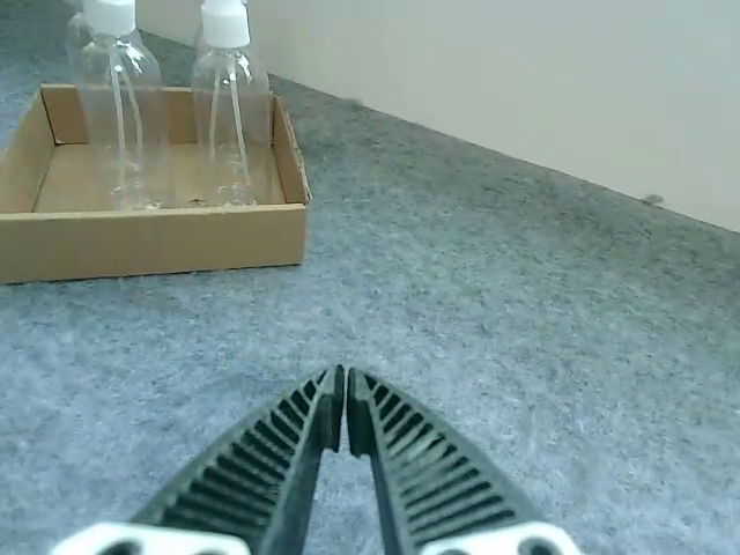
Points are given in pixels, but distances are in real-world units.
dist the spot at pixel (13, 325) to the spot at pixel (91, 435) = 7.7 cm
dist the spot at pixel (489, 513) to the spot at pixel (546, 56) = 38.2 cm
dist the spot at pixel (568, 431) to the spot at pixel (475, 94) = 28.9 cm
distance camera to the spot at pixel (13, 325) = 24.2 cm
the spot at pixel (526, 156) vs the spot at pixel (568, 431) farther = The spot at pixel (526, 156)
the spot at pixel (91, 435) z distance from camera = 20.8 cm
